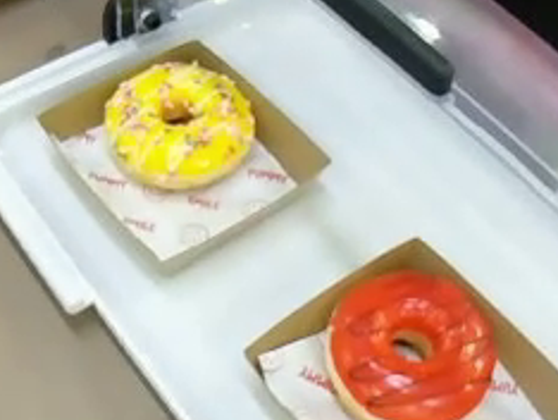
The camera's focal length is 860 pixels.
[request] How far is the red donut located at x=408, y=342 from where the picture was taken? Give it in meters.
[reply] Approx. 0.464 meters.
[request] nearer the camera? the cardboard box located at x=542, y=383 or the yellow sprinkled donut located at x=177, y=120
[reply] The cardboard box.
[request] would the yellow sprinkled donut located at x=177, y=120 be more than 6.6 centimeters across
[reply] Yes.
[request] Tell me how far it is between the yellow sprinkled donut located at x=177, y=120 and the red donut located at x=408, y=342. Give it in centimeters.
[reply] Approx. 21.3 centimeters.
